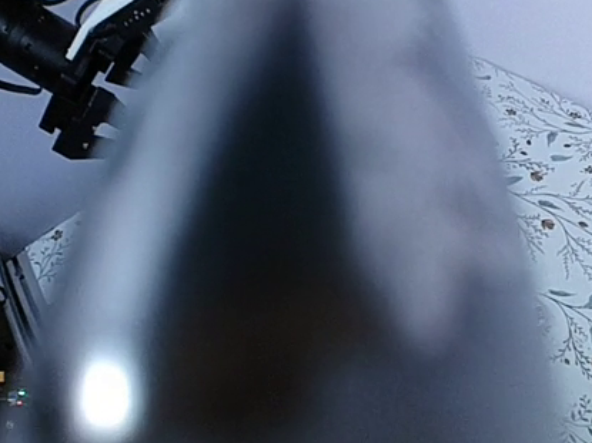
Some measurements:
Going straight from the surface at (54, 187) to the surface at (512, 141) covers 626 millimeters.
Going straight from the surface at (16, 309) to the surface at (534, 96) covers 751 millimeters.
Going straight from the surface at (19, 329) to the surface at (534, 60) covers 772 millimeters.
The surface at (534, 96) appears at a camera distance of 620 millimeters.
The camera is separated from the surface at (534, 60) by 621 millimeters.
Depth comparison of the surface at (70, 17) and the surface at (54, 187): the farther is the surface at (54, 187).
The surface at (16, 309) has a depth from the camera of 531 millimeters.
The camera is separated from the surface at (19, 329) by 500 millimeters.
